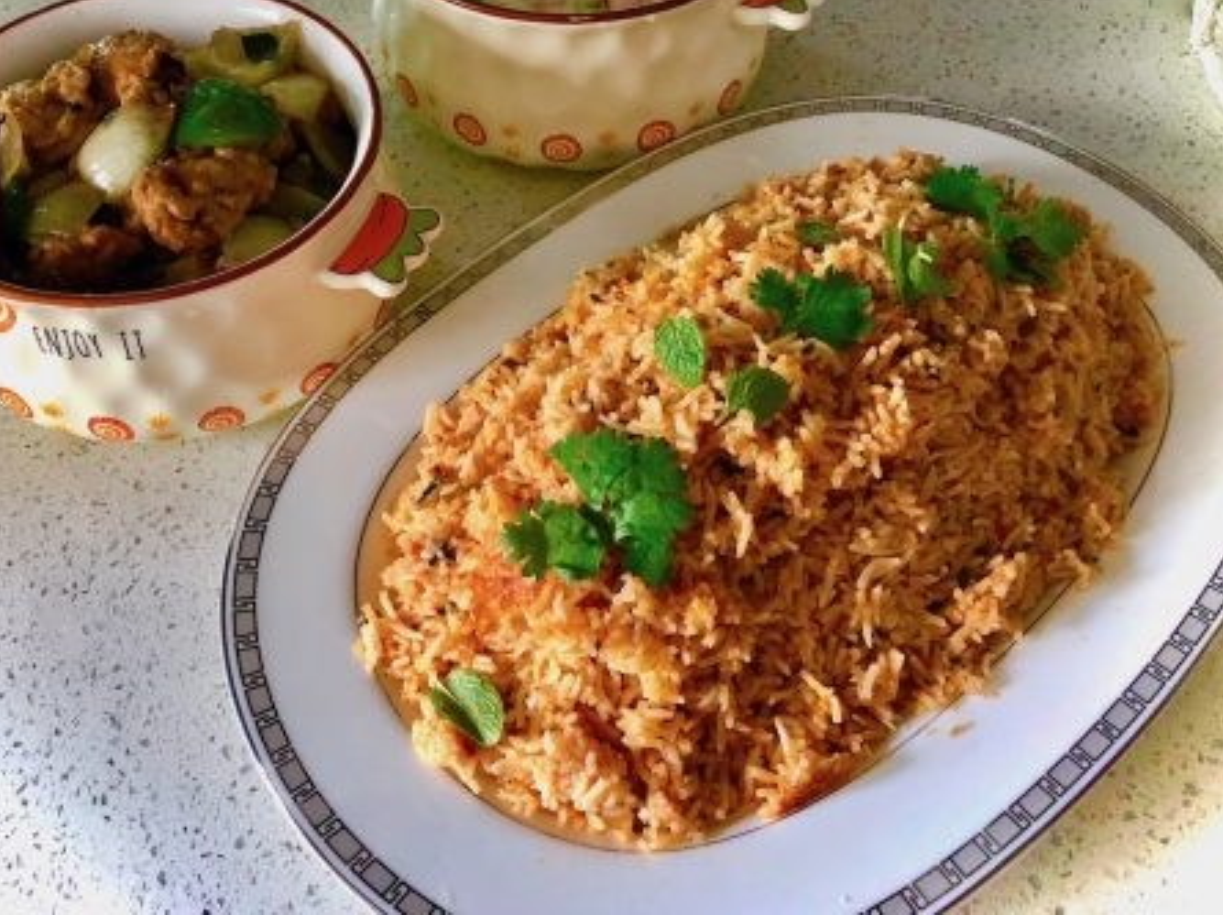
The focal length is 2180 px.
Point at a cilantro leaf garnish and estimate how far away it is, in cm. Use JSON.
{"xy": [608, 509], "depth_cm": 60.3}
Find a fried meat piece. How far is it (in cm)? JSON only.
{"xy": [199, 196], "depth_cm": 65.8}
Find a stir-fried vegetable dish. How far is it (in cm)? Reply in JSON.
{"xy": [149, 163], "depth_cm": 66.5}
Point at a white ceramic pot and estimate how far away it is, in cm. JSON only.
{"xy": [177, 325], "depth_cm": 64.2}
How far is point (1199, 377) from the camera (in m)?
0.672
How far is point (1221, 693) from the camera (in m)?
0.629
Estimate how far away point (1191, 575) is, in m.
0.621
